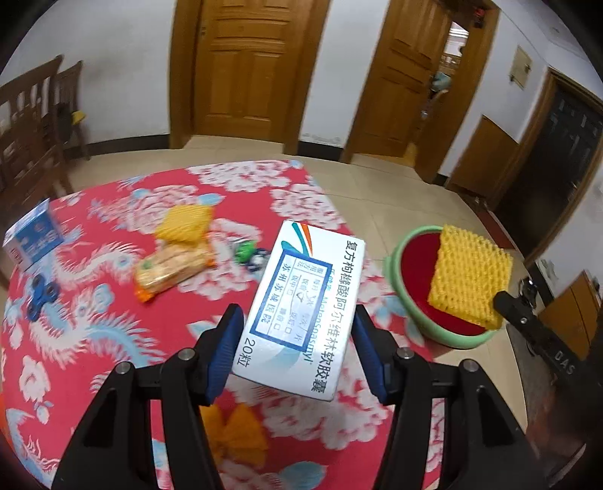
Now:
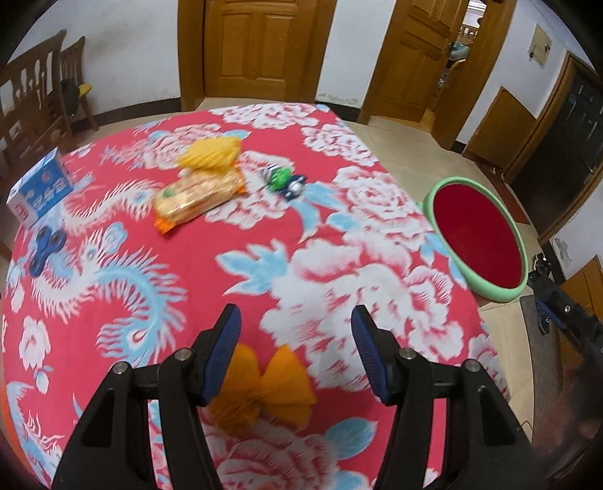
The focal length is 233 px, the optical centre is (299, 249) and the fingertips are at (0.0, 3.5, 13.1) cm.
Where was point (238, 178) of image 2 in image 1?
[207, 251]
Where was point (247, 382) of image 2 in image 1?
[213, 429]
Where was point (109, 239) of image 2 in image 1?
[98, 299]
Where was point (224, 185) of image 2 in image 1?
[194, 259]
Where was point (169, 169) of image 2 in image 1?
[149, 234]
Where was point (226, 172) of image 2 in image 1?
[197, 245]
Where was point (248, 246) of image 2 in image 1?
[215, 316]
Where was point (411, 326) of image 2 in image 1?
[360, 386]
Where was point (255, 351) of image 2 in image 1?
[219, 407]
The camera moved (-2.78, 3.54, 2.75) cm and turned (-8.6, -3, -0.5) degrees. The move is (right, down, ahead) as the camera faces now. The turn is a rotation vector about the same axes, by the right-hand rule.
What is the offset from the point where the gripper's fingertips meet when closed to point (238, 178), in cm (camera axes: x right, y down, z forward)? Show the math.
In image 1: (207, 251)
Lens distortion: too large to triangulate
Depth by eye ~ 21.8 cm
Right of the camera ~ -6.0 cm
Down from the camera ~ -7.1 cm
Offset = (right, down, depth) - fingertips = (-6.0, -7.1, 21.8) - (0.0, 3.5, 13.1) = (-6.0, -10.6, 8.7) cm
Would the fingertips close on that exact spot? no
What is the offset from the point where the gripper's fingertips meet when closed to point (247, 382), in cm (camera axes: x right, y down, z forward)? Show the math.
In image 1: (213, 429)
Lens distortion: too large to triangulate
Depth by eye ~ 12.1 cm
Right of the camera ~ -3.1 cm
Down from the camera ~ 8.0 cm
Offset = (right, down, depth) - fingertips = (-3.1, 8.0, 12.1) - (0.0, 3.5, 13.1) = (-3.1, 4.5, -1.0) cm
Would the fingertips close on that exact spot? no
